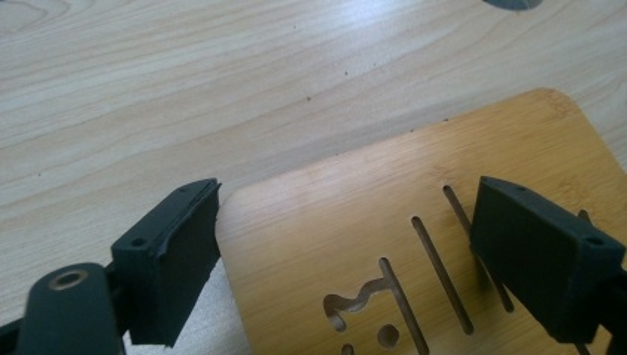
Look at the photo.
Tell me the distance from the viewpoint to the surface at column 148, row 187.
Around 13.6cm.
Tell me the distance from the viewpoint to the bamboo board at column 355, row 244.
Around 8.8cm.
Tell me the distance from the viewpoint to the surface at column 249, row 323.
Around 7.9cm.
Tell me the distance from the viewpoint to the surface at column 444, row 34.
Around 17.9cm.
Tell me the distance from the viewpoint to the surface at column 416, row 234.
Around 9.0cm.
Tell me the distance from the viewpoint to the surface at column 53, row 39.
Around 16.8cm.
